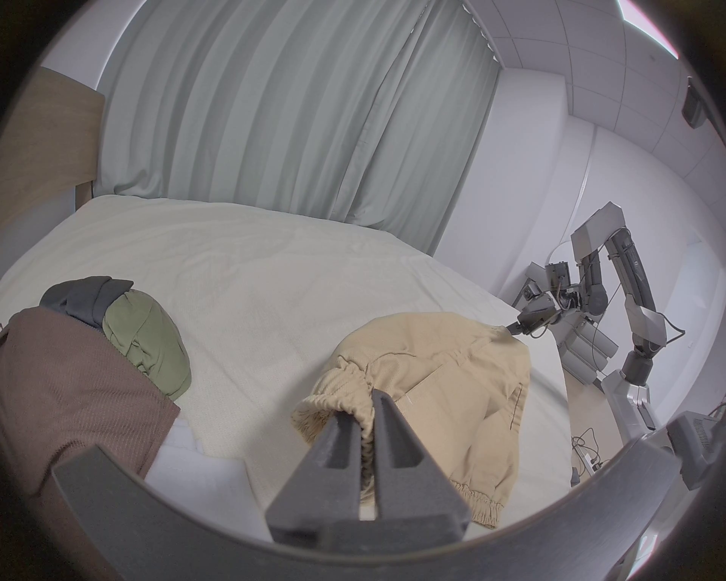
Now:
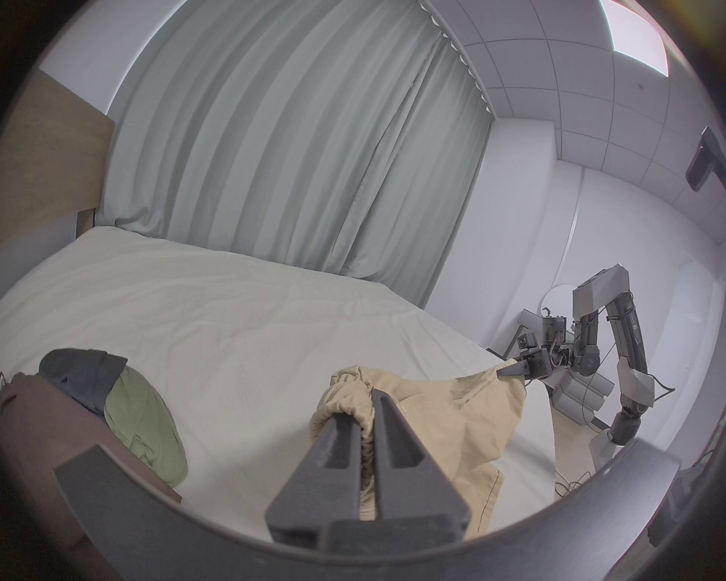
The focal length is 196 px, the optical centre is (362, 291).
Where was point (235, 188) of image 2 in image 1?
[233, 140]
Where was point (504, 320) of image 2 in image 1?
[512, 273]
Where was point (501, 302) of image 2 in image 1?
[509, 254]
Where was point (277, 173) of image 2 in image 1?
[275, 120]
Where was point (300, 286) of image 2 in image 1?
[306, 229]
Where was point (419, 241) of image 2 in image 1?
[426, 189]
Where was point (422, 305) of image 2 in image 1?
[430, 253]
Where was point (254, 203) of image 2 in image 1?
[254, 152]
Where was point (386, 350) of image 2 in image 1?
[396, 281]
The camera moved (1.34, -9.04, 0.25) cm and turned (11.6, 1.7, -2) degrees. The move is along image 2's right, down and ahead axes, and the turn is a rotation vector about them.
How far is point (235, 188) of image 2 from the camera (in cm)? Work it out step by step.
Match in image 1: (233, 140)
Lens distortion: too large to triangulate
Depth by eye ≈ 80.2 cm
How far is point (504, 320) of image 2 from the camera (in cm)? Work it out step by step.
Match in image 1: (512, 273)
Lens distortion: too large to triangulate
Depth by eye ≈ 194.4 cm
